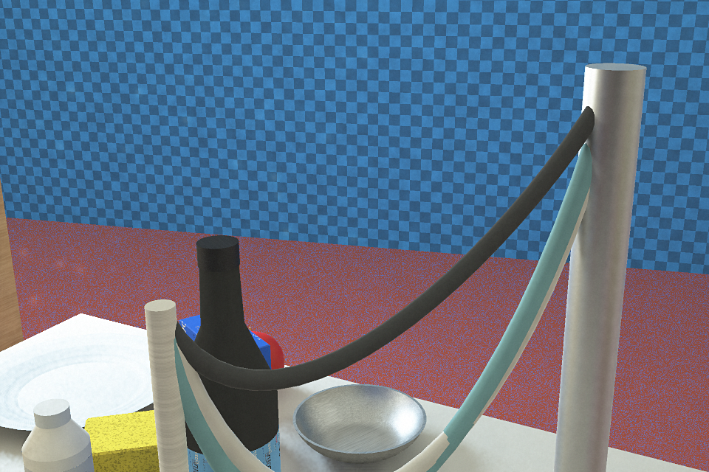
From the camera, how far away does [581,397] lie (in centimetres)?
42.3

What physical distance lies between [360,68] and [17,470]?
319.5 cm

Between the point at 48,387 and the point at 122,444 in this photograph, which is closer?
the point at 122,444

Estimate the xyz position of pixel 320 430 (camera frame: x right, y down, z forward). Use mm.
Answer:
(-36, 210, 907)

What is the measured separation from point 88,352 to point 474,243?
9.960 ft

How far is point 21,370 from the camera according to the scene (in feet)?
3.407

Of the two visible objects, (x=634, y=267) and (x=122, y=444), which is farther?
(x=634, y=267)

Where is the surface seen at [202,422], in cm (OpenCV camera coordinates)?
(-6.3, 7.7, 34.9)

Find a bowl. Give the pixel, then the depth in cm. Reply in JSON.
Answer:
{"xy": [359, 422], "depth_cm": 92.9}

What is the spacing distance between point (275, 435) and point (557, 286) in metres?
3.124

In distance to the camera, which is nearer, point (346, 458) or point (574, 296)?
point (574, 296)

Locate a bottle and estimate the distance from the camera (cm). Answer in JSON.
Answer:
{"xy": [57, 441], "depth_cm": 72.8}

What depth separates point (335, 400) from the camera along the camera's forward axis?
3.081 ft

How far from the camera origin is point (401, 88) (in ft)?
12.611

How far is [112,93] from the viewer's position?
4.235m

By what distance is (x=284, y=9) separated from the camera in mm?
3873

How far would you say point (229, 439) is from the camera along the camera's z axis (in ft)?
1.170

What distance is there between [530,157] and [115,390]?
303.3 cm

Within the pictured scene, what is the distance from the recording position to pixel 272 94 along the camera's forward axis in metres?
4.015
